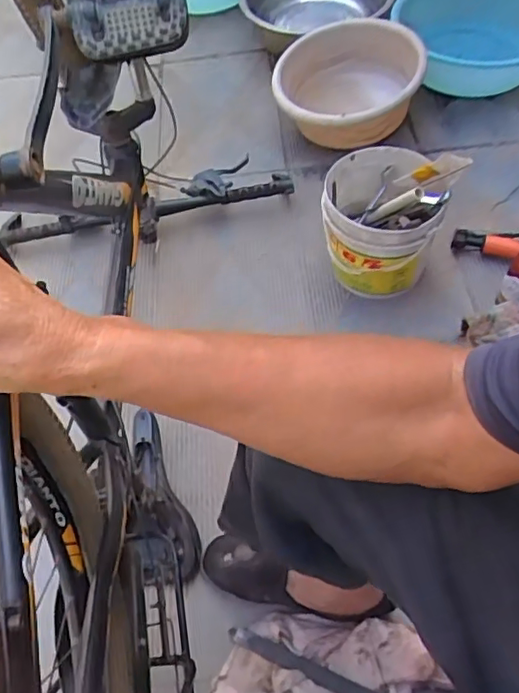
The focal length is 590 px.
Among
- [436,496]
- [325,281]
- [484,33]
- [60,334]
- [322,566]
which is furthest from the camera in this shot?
[484,33]

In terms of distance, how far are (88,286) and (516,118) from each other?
100.2cm

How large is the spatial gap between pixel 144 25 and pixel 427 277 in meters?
0.74

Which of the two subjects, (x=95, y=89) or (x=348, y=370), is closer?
(x=348, y=370)

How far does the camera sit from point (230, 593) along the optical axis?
0.80 metres

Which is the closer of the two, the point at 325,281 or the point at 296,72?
the point at 325,281

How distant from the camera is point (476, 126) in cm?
130.1

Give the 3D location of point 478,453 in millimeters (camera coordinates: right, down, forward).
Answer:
(127, 62, 342)

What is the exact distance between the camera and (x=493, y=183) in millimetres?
1204

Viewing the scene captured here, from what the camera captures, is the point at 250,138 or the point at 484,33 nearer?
the point at 250,138

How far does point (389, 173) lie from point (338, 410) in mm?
792

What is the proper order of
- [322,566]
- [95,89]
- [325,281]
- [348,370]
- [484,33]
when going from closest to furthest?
[348,370], [322,566], [95,89], [325,281], [484,33]

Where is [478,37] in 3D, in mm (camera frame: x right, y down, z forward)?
(517, -729, 1392)

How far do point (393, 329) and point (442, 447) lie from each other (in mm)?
724

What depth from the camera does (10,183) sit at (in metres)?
0.41

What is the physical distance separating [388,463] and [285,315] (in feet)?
2.36

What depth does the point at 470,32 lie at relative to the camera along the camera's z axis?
4.617 ft

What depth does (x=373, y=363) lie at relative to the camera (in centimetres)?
34.7

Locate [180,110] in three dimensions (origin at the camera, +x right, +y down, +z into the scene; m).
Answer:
(-0.185, -0.554, 1.379)

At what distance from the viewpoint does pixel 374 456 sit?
349mm

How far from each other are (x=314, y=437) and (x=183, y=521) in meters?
0.54

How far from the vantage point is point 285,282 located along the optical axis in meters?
1.11

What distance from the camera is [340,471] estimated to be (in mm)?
359
